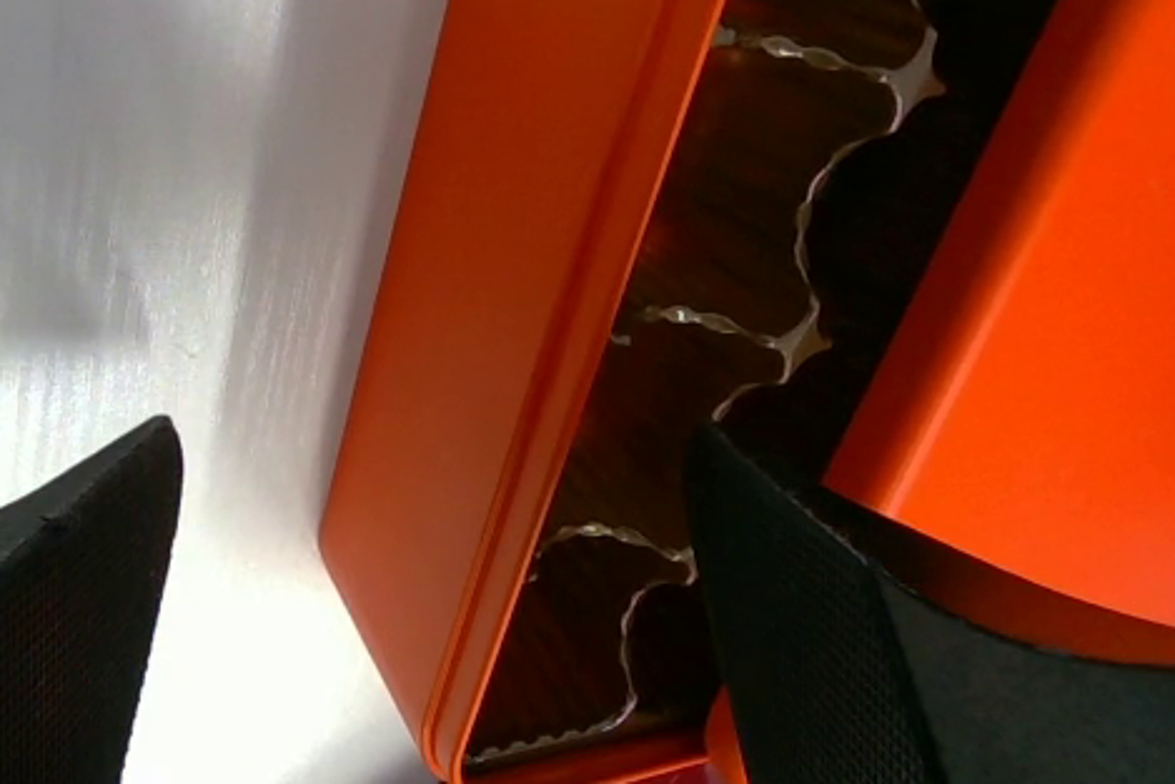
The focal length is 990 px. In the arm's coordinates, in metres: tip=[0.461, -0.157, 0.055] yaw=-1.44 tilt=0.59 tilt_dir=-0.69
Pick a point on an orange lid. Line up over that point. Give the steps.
Orange lid: at (1098, 271)
Spot straight below the gripper: (431, 448)
Gap right in the image ≈ 0.096 m
Gap up in the image ≈ 0.025 m
Image right, in the arm's axes = (cos(yaw), sin(yaw)) = (cos(-1.44), sin(-1.44)) = (0.130, -0.991)
Image up, in the arm's axes = (-sin(yaw), cos(yaw)) = (0.991, 0.130)
Move = gap right × image right + gap up × image up = 0.096 × (0.130, -0.991) + 0.025 × (0.991, 0.130) = (0.037, -0.092) m
Target = tip + move = (0.461, -0.157) + (0.037, -0.092) = (0.498, -0.249) m
Distance to move = √(0.037² + (-0.092)²) = 0.099 m
Already lined up (within 0.02 m)? 0.099 ≥ 0.02, so no
